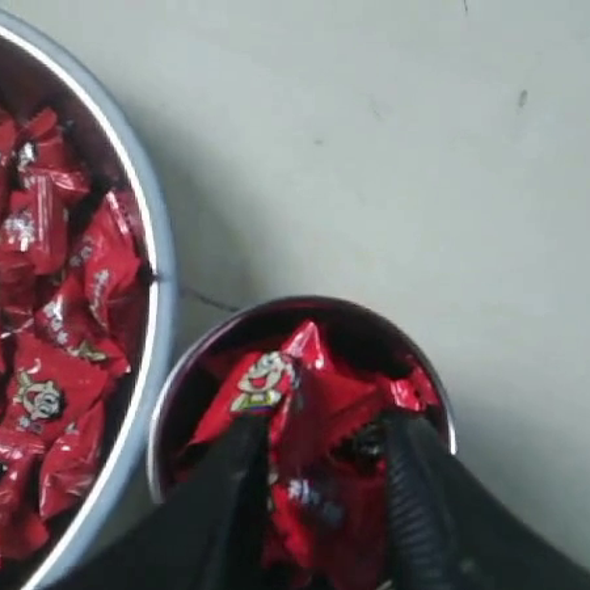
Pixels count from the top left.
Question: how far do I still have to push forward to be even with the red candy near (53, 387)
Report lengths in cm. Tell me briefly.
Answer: Roughly 7.1 cm ahead of the tips.

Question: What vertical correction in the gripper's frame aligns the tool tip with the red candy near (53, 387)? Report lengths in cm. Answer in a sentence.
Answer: It's 2.4 cm down in the gripper's frame.

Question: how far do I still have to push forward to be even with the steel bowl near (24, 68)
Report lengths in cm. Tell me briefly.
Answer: Roughly 13.0 cm ahead of the tips.

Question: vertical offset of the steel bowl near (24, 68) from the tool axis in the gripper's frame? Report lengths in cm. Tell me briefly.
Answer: 6.4 cm up relative to the gripper axis.

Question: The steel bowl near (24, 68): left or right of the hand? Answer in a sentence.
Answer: I'm going with left.

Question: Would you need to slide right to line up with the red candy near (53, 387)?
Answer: No.

